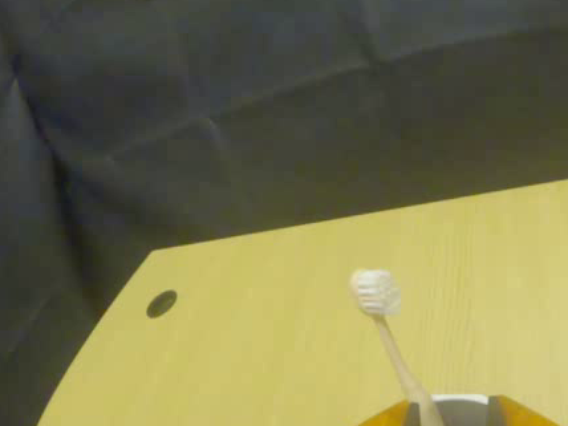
Q: So which is further, the spot at pixel (216,390) or the spot at pixel (418,76)?
A: The spot at pixel (418,76)
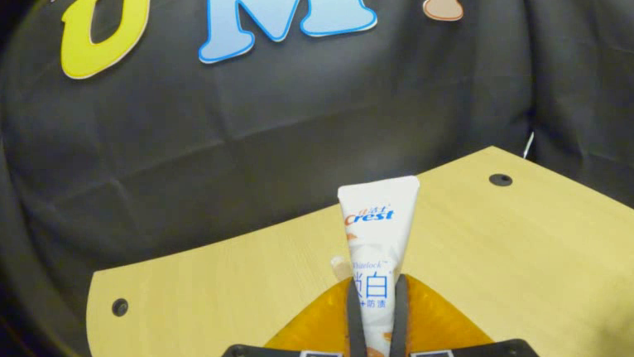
Q: So which is further, the spot at pixel (426,349) or the spot at pixel (223,152)?
A: The spot at pixel (223,152)
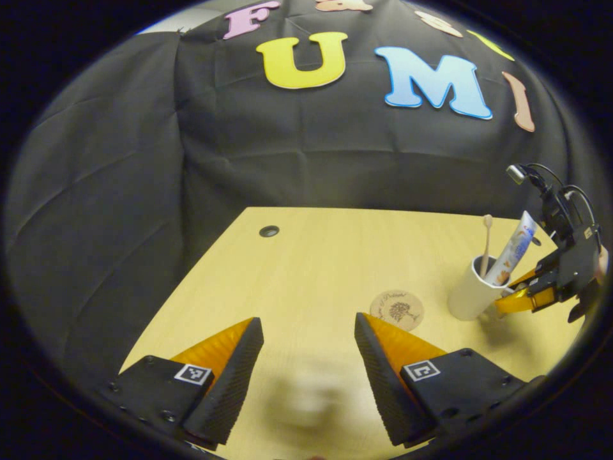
Q: So which is further, the spot at pixel (196,209) or the spot at pixel (369,282)?
A: The spot at pixel (196,209)
